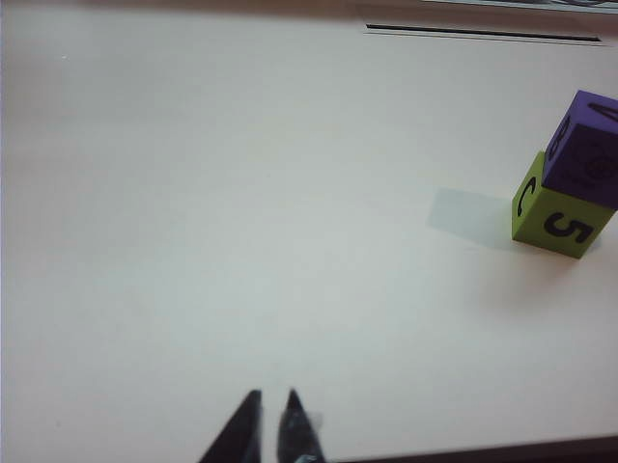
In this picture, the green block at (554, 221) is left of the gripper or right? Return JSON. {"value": "right"}
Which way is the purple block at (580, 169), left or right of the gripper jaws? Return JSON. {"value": "right"}
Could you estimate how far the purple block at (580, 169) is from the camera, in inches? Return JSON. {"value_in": 11.1}
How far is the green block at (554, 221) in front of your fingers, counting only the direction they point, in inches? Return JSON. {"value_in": 8.3}
